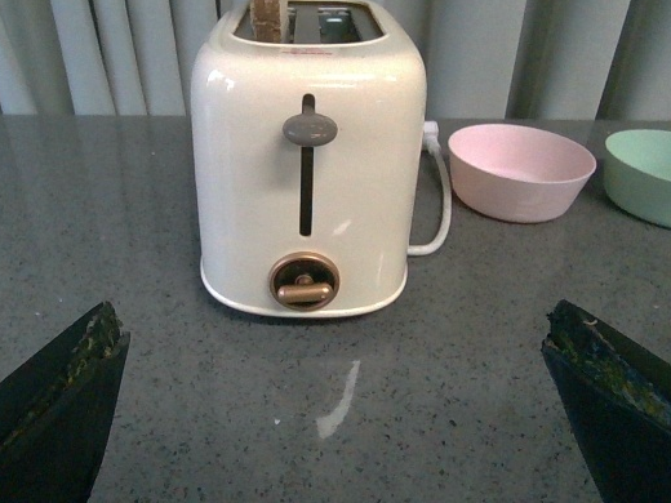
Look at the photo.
With respect to the gripper, is the green bowl located at (665, 183) located on the left or on the right?
Right
how far do the fingers have to go forward to get to the pink bowl located at (514, 190)
In cm, please. A rough figure will do. Spell it out.
Twenty-seven centimetres
Where does the pink bowl located at (514, 190) sit laterally compared with the fingertips? In cm, please. A rough figure will do. Spell it out.
Right by seventeen centimetres
how far do the fingers have to go forward to get to the green bowl located at (665, 183)
In cm, please. A rough figure will do. Spell it out.
Twenty-seven centimetres
Robot, how far forward along the gripper's pointing direction is the toaster from your fingertips? In cm, please. A rough figure will do. Spell it out.
Thirteen centimetres
